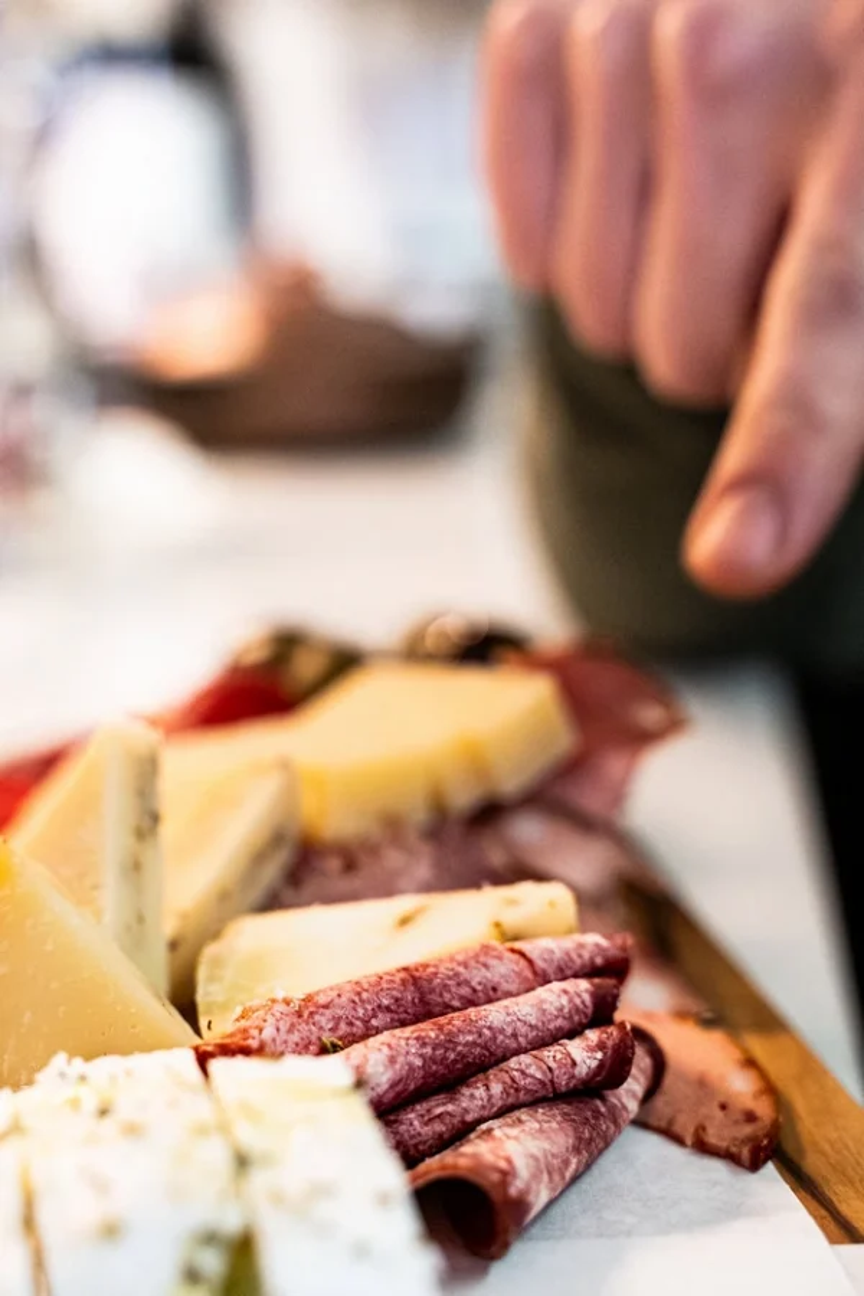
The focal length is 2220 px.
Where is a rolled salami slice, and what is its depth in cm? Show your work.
Position in the image: (418, 992)
Endpoints: (198, 1053), (630, 941)
Apparent size = sqrt((630 - 198)**2 + (1053 - 941)**2) = 446 px
Real size ~ 7.5 cm
Distance = focal length * real size / apparent size = 2220 * 7.5 / 446 = 37.3 cm
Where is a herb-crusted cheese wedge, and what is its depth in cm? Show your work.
Position in the image: (365, 942)
Endpoints: (198, 977), (572, 896)
Apparent size = sqrt((572 - 198)**2 + (977 - 896)**2) = 383 px
Real size ~ 7.0 cm
Distance = focal length * real size / apparent size = 2220 * 7.0 / 383 = 40.6 cm
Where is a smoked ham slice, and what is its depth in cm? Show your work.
Position in the image: (709, 1092)
Endpoints: (628, 1007), (763, 1164)
Apparent size = sqrt((763 - 628)**2 + (1164 - 1007)**2) = 207 px
Real size ~ 3.7 cm
Distance = focal length * real size / apparent size = 2220 * 3.7 / 207 = 39.7 cm
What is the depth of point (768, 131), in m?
0.490
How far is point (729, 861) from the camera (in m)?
0.551
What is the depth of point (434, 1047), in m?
0.361
